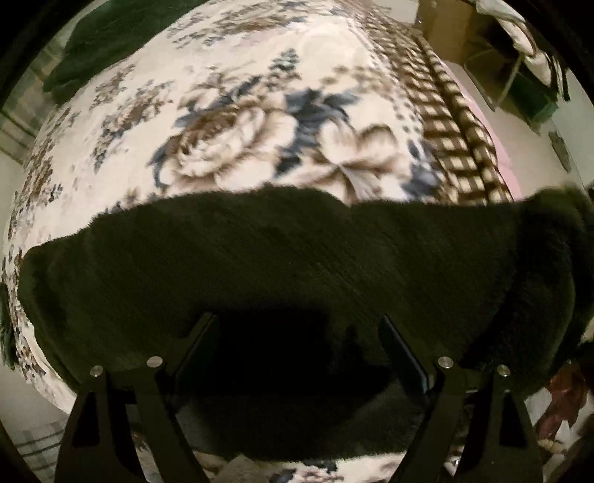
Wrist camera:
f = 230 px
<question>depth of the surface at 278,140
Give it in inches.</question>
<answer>9.0</answer>
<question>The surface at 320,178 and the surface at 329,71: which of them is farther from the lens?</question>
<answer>surface at 329,71</answer>
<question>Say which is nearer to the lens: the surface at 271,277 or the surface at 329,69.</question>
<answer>surface at 271,277</answer>
